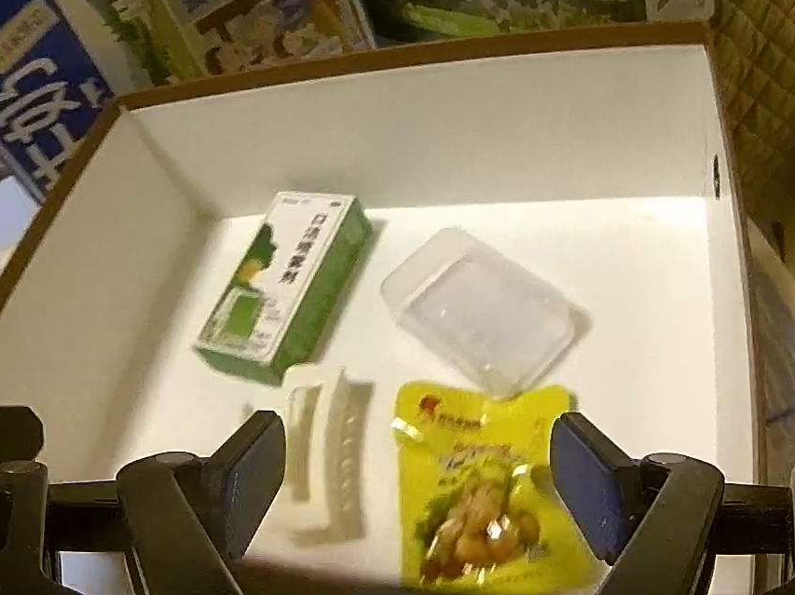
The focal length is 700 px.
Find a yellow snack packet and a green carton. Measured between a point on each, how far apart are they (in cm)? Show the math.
Yellow snack packet: pixel (479, 496), depth: about 28.3 cm
Green carton: pixel (285, 290), depth: about 37.0 cm
Offset in the image plane: about 12.8 cm
Depth offset = 37.0 - 28.3 = 8.7 cm
Total distance = sqrt(offset in the image plane^2 + depth offset^2) = sqrt(12.8^2 + 8.7^2) = 15.5 cm
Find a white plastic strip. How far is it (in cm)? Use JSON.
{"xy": [325, 468], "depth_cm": 32.0}
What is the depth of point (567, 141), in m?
0.36
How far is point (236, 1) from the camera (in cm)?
43.5
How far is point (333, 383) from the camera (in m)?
0.33
